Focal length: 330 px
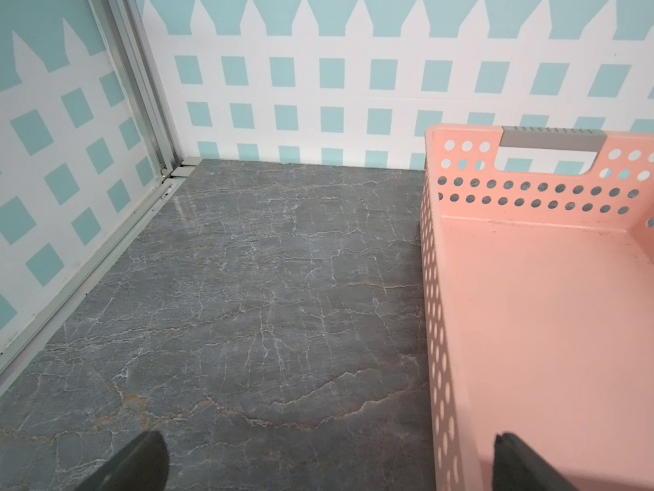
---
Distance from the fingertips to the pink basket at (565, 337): 21.6cm.
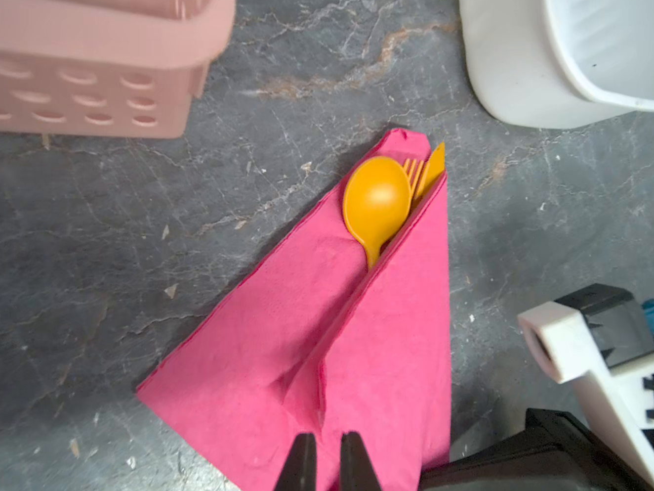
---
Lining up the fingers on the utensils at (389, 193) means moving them 3.7cm to the right and 3.9cm up.
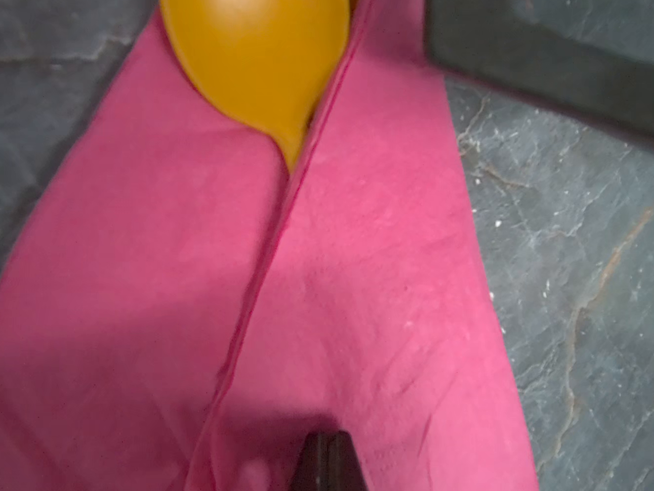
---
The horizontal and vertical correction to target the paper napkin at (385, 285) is 1.8cm to the right and 4.0cm up.
